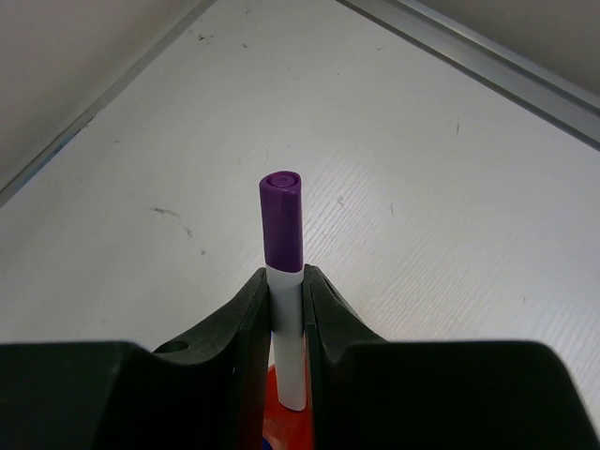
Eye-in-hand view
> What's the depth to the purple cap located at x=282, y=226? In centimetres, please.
About 10.8 cm.
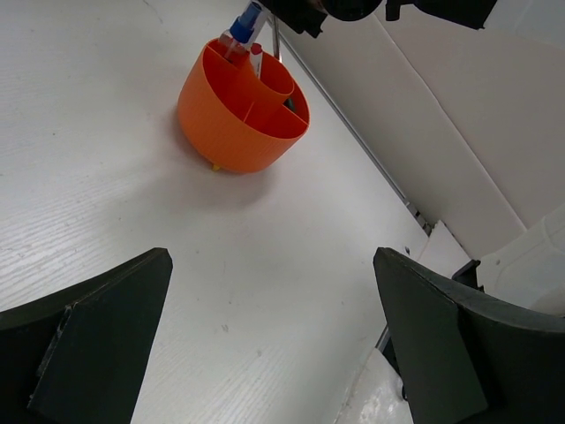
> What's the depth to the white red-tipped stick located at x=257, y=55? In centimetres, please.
About 37.5 cm.
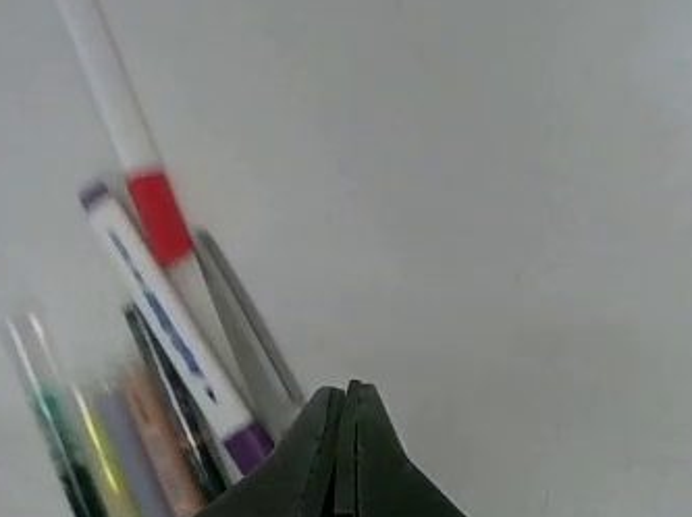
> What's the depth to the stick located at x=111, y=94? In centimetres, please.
About 27.9 cm.
